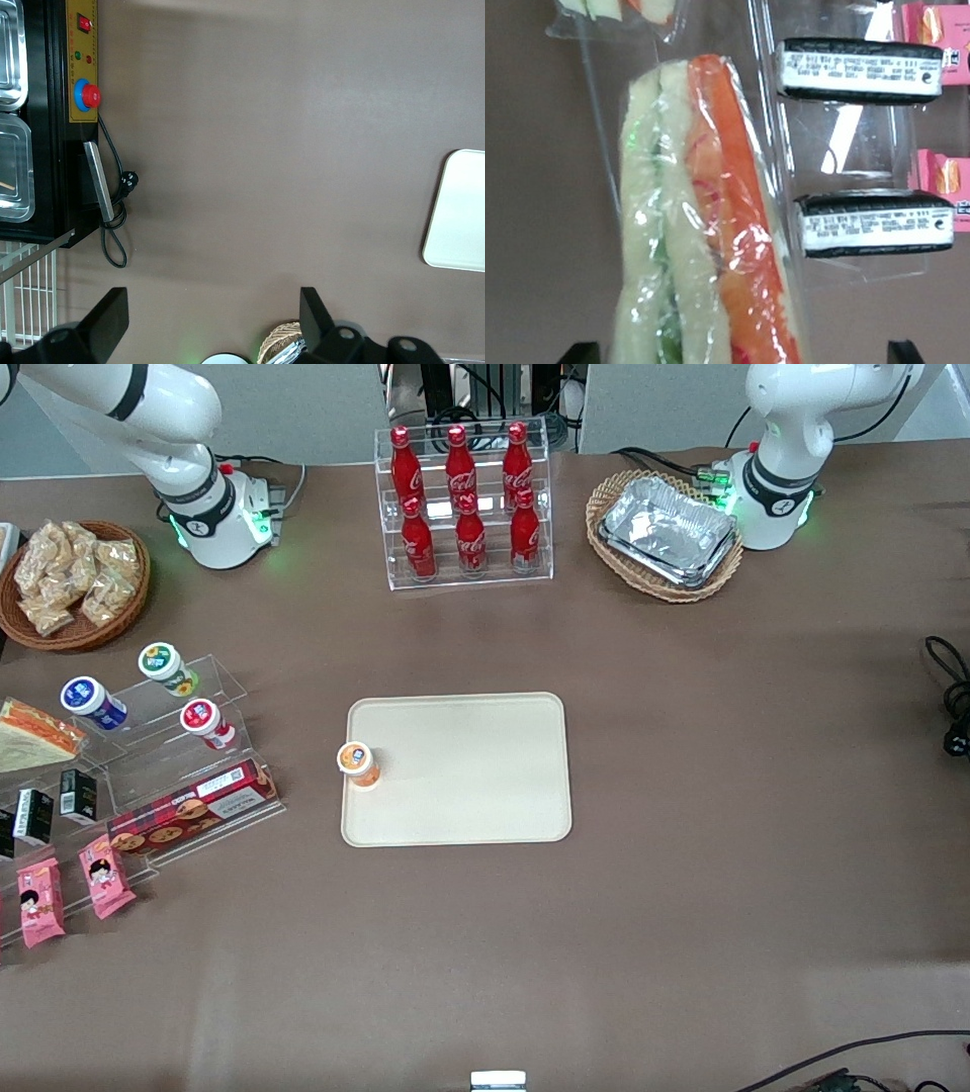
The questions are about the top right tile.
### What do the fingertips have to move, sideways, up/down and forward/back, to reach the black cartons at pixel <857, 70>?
Right by 4.4 centimeters, up by 9.2 centimeters and forward by 7.6 centimeters

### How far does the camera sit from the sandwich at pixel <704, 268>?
Approximately 14.3 centimeters

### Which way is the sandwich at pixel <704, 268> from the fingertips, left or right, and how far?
Left by 1.2 centimeters

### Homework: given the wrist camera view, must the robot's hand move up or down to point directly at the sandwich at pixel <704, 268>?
Up

